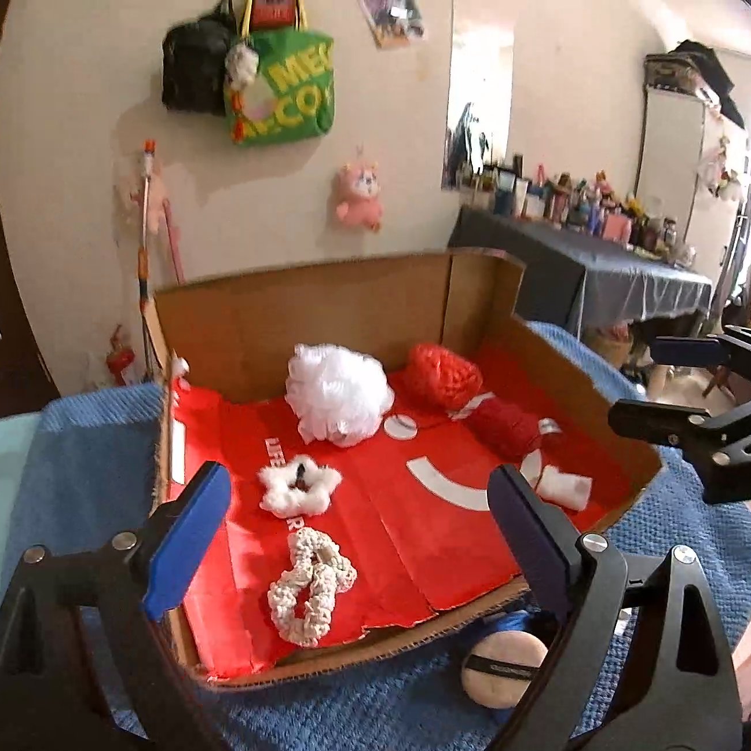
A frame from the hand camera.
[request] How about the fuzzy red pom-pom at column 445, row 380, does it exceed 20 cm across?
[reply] no
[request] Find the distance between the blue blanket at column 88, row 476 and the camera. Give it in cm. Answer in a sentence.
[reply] Looking through the camera, the blue blanket at column 88, row 476 is about 25.4 cm away.
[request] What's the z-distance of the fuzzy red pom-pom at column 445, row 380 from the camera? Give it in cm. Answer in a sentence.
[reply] From the look of it, the fuzzy red pom-pom at column 445, row 380 is 32.7 cm from the camera.
